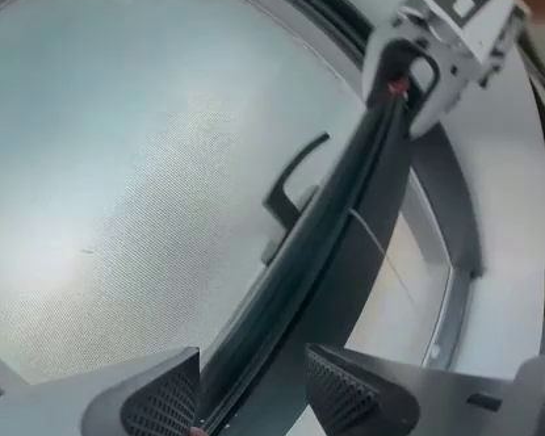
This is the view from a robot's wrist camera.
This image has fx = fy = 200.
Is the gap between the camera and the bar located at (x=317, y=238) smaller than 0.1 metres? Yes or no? no
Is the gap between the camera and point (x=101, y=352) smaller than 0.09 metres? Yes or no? no
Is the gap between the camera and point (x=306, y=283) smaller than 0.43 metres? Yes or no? yes
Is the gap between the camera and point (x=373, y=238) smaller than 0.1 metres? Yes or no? no
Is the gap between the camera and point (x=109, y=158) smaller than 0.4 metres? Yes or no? yes
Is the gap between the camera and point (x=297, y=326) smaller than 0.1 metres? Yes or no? no
